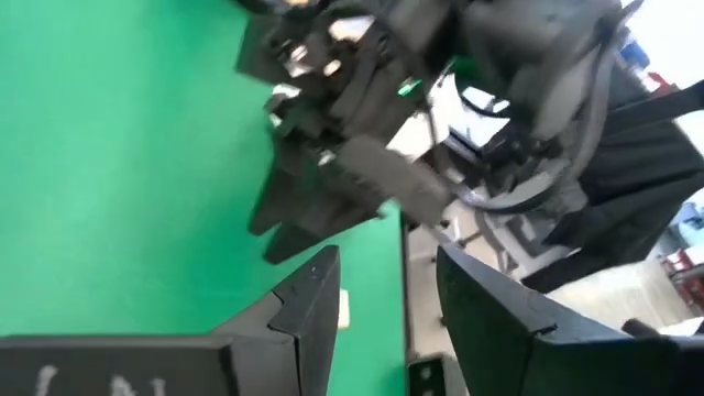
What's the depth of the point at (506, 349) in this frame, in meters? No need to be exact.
0.07 meters
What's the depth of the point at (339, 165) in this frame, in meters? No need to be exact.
0.17 meters
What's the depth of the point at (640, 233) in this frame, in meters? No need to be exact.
1.00 meters
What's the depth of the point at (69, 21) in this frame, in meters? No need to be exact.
0.31 meters
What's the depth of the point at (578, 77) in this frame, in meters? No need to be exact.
0.18 meters
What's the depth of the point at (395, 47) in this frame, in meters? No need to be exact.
0.20 meters
